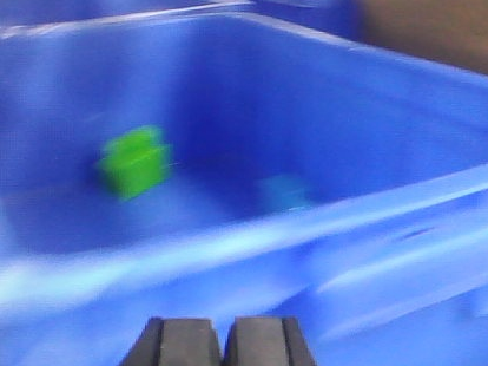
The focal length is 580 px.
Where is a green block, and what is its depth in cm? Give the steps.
Location: (134, 161)
Endpoints: (121, 134), (149, 189)
Size in the image = √((149 − 121)² + (189 − 134)²) = 62 px
Actual size ≈ 6.2 cm
Depth = focal length × actual size ÷ size in the image = 580 × 6.2 ÷ 62 = 58.0 cm
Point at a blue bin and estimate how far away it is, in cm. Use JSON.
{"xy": [238, 246], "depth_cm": 21.3}
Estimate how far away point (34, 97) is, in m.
0.554
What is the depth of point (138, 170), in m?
0.574
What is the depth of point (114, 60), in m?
0.574
